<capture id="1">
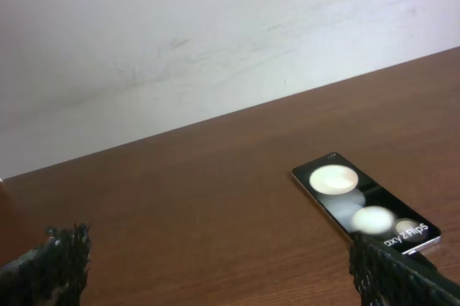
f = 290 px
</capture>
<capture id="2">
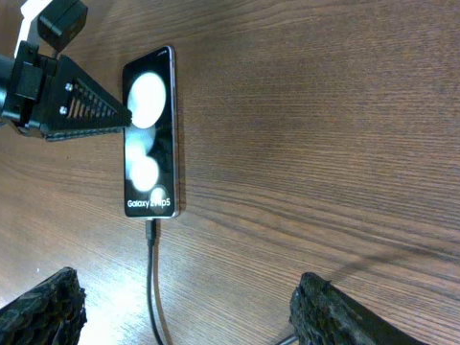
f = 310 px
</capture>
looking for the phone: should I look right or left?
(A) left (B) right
(A)

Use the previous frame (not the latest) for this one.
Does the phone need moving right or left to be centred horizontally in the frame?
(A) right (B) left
(B)

